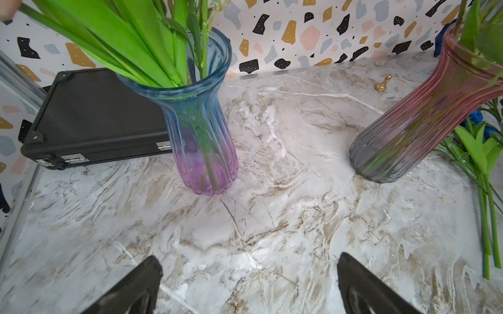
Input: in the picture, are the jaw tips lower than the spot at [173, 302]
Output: no
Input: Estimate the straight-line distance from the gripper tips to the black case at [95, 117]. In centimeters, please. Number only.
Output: 37.9
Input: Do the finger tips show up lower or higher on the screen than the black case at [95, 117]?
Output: lower
